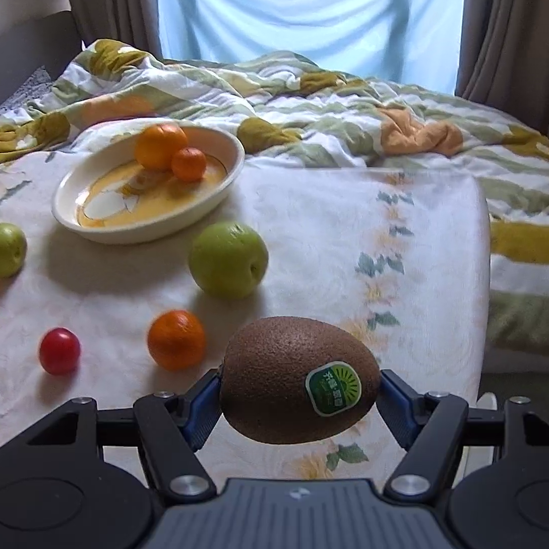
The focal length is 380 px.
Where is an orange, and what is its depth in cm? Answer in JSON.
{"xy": [176, 338], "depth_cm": 20.6}
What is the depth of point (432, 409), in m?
0.095
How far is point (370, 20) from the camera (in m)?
1.156
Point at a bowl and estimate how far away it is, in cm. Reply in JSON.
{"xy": [218, 144], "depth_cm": 37.4}
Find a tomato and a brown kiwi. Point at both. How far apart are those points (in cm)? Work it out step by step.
Tomato: at (59, 351), depth ≈ 20.5 cm
Brown kiwi: at (271, 399), depth ≈ 11.2 cm
Difference across the image ≈ 14.6 cm
Depth difference = 20.5 - 11.2 = 9.3 cm
Straight-line distance = √(difference across the image² + depth difference²) = √(14.6² + 9.3²) = 17.3 cm
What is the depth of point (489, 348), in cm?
41.5
